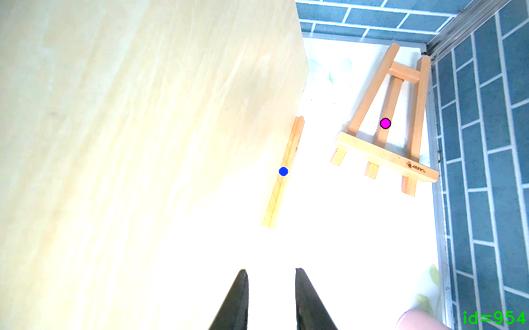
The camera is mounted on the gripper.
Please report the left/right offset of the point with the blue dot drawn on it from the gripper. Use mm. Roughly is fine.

right by 27 millimeters

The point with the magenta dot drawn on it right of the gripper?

yep

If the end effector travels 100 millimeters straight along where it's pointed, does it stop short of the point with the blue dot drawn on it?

yep

